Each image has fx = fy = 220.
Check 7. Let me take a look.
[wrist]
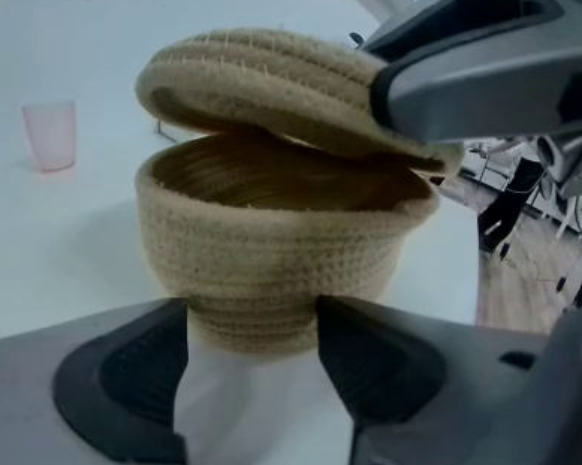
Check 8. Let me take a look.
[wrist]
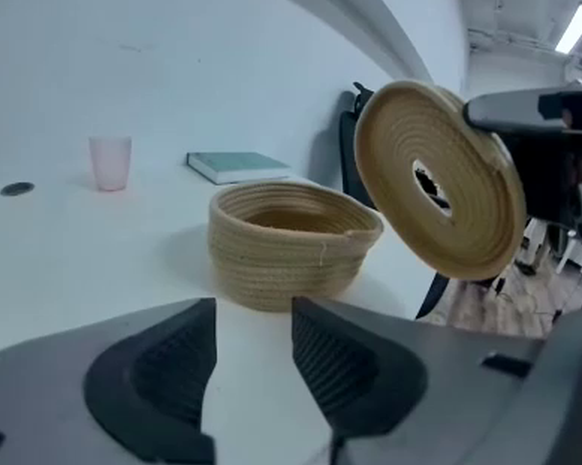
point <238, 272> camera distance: 0.209 m
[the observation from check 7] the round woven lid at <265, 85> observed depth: 0.053 m
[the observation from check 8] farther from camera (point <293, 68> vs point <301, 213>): Point <293, 68>
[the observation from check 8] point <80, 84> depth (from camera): 0.271 m
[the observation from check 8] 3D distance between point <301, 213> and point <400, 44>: 1.356 m
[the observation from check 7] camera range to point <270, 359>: 0.123 m
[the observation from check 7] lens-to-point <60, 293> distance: 0.106 m
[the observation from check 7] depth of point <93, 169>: 0.237 m
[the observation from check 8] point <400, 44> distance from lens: 0.972 m
